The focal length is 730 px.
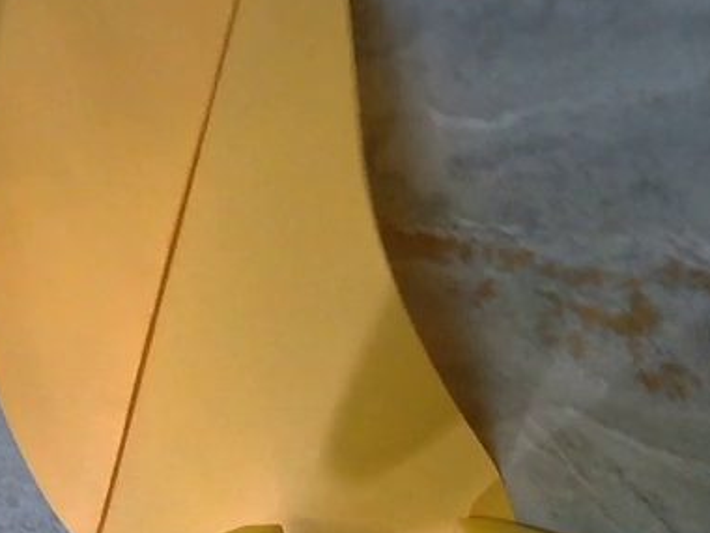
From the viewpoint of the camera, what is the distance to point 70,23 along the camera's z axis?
9.3 centimetres

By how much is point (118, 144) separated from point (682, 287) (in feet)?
0.23

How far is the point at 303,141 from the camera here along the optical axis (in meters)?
0.08

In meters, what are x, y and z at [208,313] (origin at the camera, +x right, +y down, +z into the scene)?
(-0.020, 0.006, 0.100)

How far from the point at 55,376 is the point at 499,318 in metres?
0.09

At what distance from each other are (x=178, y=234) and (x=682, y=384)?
0.06m

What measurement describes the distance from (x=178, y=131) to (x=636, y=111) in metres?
0.05

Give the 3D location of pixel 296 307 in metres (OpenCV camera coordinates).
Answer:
(-0.007, 0.005, 0.090)

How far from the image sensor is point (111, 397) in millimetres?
122

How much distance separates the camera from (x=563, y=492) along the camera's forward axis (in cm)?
8.1

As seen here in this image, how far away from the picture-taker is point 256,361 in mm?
97

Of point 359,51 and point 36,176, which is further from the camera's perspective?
point 36,176

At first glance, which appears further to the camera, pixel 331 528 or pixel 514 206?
pixel 331 528

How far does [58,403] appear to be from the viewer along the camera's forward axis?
13.2 cm

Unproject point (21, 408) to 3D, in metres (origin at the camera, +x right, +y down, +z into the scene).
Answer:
(-0.065, 0.028, 0.141)

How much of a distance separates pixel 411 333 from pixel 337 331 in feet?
0.03

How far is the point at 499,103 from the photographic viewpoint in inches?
2.66

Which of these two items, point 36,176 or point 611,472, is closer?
point 611,472

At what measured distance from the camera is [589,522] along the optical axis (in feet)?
0.26

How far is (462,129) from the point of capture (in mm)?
71
